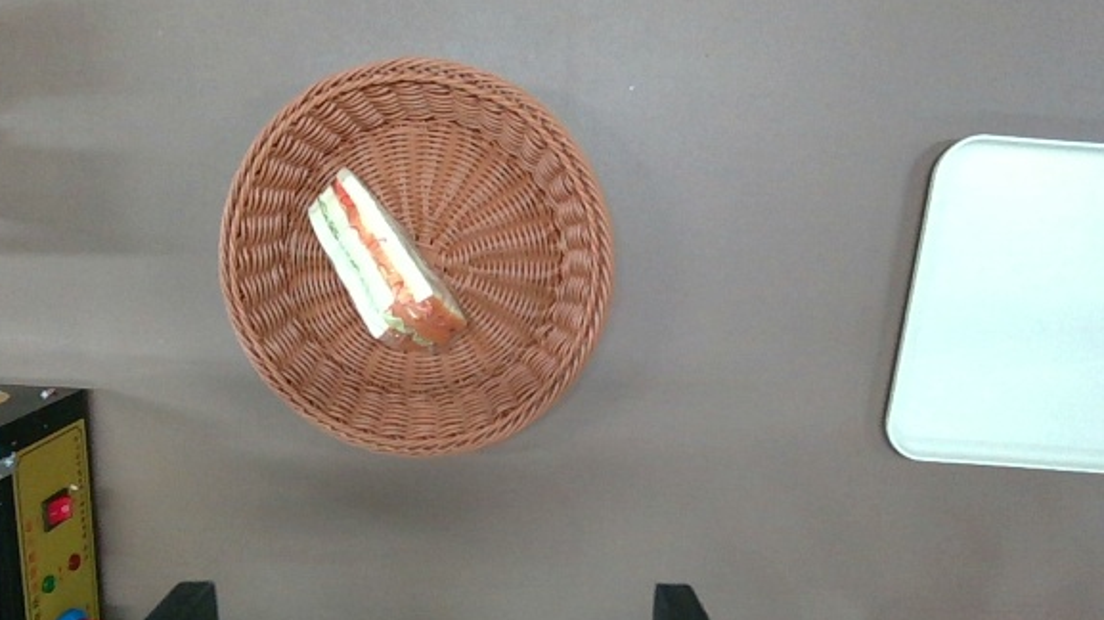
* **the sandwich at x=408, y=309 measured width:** 55 mm
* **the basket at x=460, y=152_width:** 288 mm
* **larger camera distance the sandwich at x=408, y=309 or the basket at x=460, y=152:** the basket
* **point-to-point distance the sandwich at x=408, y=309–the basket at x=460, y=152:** 156 mm
